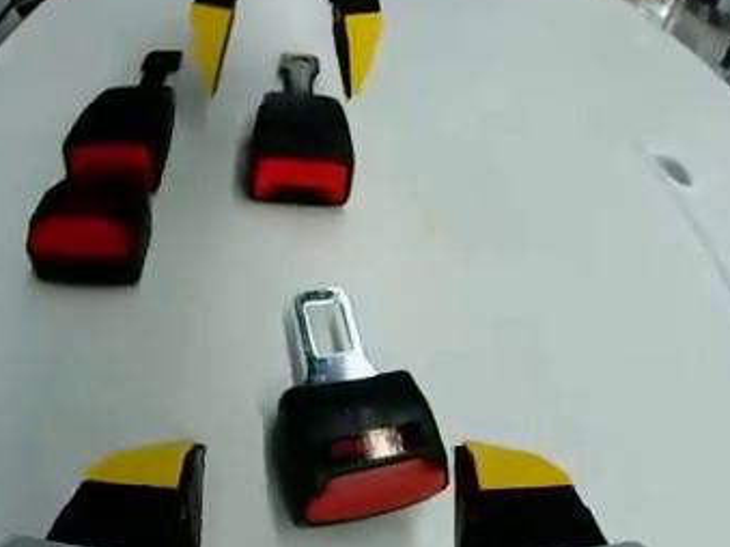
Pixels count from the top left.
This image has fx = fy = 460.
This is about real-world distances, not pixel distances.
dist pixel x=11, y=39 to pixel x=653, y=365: 21.6 inches
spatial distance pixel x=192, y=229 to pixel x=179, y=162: 2.0 inches
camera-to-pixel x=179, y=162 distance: 9.0 inches
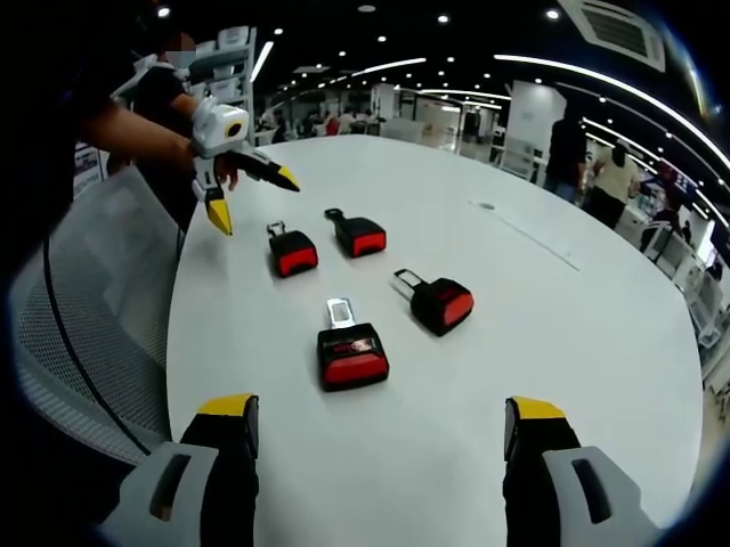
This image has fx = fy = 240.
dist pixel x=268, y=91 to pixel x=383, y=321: 266.1 inches
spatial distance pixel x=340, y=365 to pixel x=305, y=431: 2.3 inches
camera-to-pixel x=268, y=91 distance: 165.3 inches
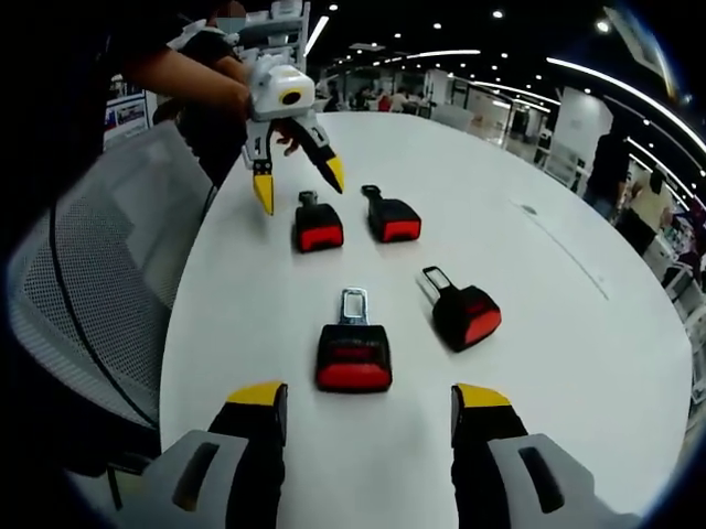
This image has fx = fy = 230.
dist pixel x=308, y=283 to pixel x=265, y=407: 6.1 inches
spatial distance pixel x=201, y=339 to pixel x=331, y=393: 5.0 inches
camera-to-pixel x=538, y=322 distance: 7.8 inches
